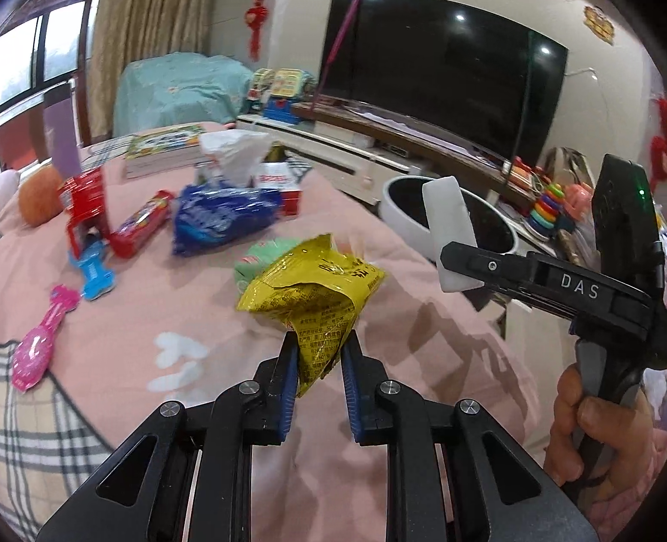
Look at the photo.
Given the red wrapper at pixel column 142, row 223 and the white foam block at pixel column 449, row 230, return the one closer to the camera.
white foam block
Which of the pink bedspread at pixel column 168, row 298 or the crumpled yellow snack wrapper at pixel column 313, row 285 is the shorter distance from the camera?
crumpled yellow snack wrapper
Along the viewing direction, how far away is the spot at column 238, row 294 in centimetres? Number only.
19.1
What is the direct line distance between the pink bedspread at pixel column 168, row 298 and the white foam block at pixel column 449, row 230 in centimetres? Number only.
20.6
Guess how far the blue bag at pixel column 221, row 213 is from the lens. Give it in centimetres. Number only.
20.2
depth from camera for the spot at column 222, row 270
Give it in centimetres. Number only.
20.7
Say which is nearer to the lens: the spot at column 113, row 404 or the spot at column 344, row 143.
spot at column 113, row 404
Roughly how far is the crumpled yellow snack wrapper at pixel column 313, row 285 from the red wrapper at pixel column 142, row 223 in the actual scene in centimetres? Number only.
20.7
